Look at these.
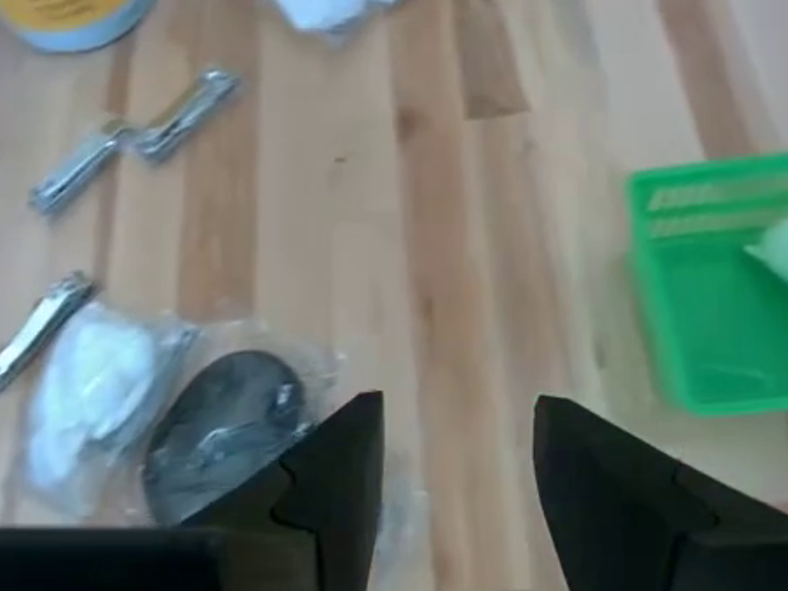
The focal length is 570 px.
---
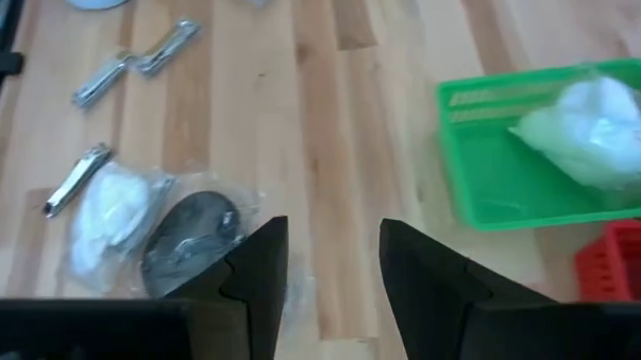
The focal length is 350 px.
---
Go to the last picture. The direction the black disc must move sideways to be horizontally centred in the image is right.
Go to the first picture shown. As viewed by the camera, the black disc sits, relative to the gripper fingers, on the left.
